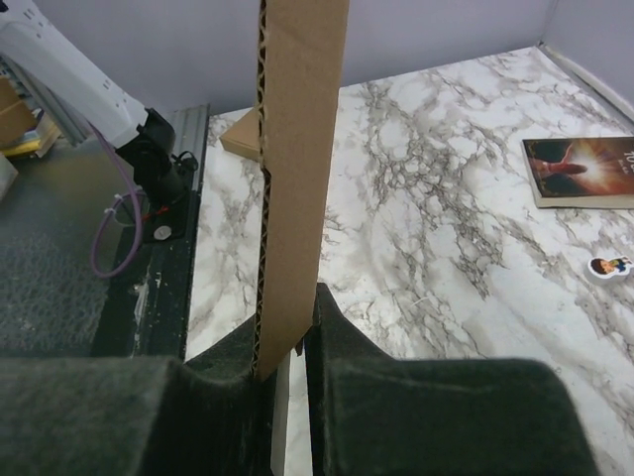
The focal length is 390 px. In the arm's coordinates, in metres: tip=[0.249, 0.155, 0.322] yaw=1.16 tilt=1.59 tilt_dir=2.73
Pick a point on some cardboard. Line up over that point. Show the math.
Cardboard: at (302, 32)
Going straight down, the gripper lands at: (354, 459)
Offset right in the picture ≈ 0.018 m, after correcting for the viewing angle (in raw pixels, the point is left of the landing spot)
Offset up in the picture ≈ -0.014 m, after correcting for the viewing angle (in raw pixels, the point is above the landing spot)
Picture right, in the arm's axes = (cos(yaw), sin(yaw)) = (cos(1.16), sin(1.16)) = (0.399, 0.917)
Picture up, in the arm's axes = (-sin(yaw), cos(yaw)) = (-0.917, 0.399)
Move = offset right × picture right + offset up × picture up = 0.018 × (0.399, 0.917) + (-0.014) × (-0.917, 0.399) = (0.020, 0.011) m
New position = tip + move = (0.249, 0.155) + (0.020, 0.011) = (0.269, 0.166) m
Length of the move = √(0.020² + 0.011²) = 0.023 m
Lined up before the move (within 0.02 m)? 0.023 ≥ 0.02, so no
